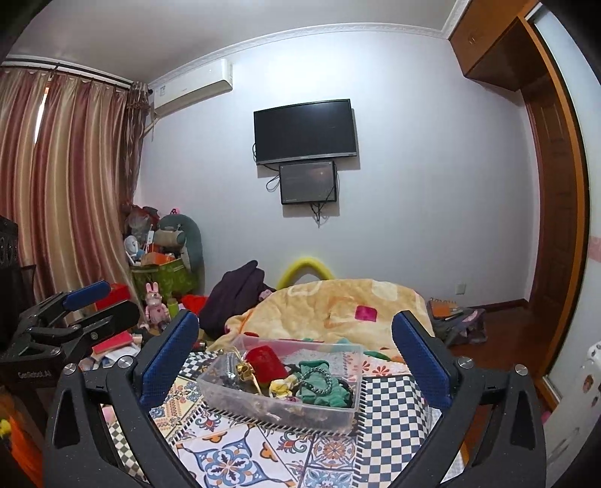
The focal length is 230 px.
Q1. In this picture, how far from the camera is the red velvet pouch seen at column 268, row 361?
A1. It's about 0.36 m away.

Q2. Work out whether the spot at pixel column 472, row 289 or the spot at pixel column 247, row 282 is the more distant one.
A2. My answer is the spot at pixel column 472, row 289.

Q3. What distance is the spot at pixel column 466, row 282 from the camera at?
A3. 1.50 m from the camera.

Q4. camera to the spot at pixel column 403, row 198 distance pls
A4. 1.51 m, roughly.

Q5. From the camera, how far is the spot at pixel column 226, row 192?
A5. The spot at pixel column 226, row 192 sits about 1.79 m away.

